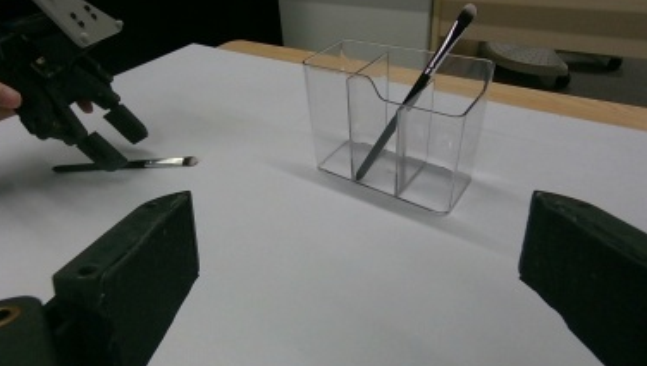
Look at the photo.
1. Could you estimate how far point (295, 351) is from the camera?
21.1 cm.
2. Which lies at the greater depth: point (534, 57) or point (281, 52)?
Point (534, 57).
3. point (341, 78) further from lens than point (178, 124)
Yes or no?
No.
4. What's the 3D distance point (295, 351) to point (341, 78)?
18.2 cm.
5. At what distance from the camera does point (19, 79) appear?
29.3 cm.
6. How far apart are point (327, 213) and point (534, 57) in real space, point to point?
182.3 cm.
